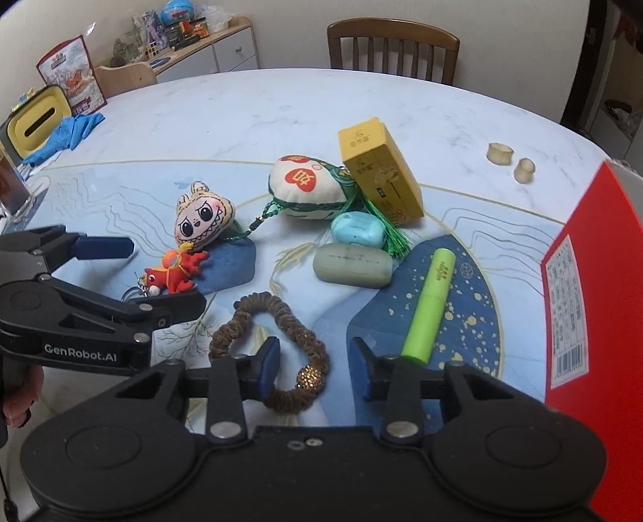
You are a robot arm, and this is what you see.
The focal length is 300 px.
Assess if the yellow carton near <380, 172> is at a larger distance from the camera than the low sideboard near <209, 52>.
Nope.
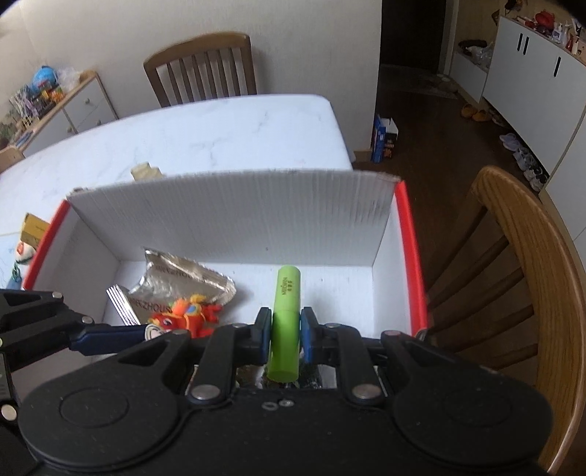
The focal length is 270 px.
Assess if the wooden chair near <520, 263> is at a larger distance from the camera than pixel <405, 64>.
Nope.
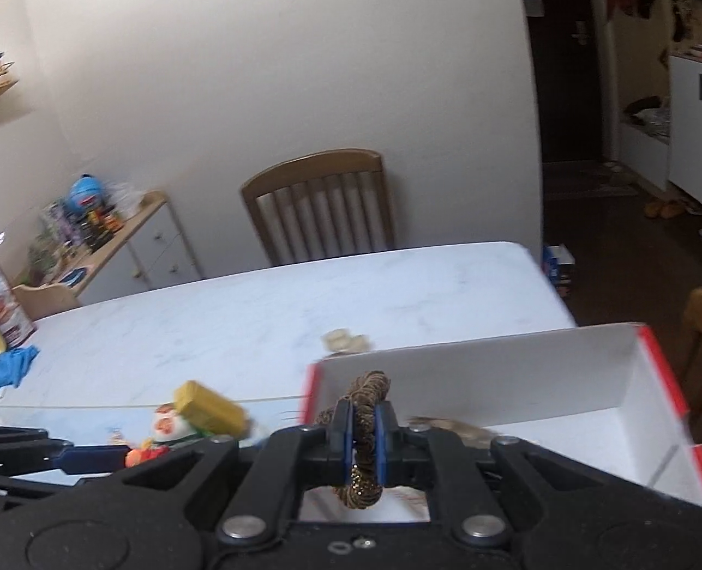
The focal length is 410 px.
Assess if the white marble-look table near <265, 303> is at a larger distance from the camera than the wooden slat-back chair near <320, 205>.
Nope.
